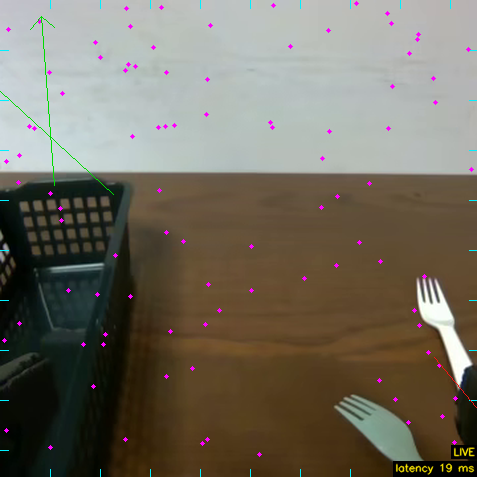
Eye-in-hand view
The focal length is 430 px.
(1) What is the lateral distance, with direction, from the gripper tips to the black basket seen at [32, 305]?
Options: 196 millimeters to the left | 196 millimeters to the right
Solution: 196 millimeters to the left
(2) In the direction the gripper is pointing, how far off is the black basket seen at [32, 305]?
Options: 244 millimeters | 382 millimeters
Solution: 244 millimeters
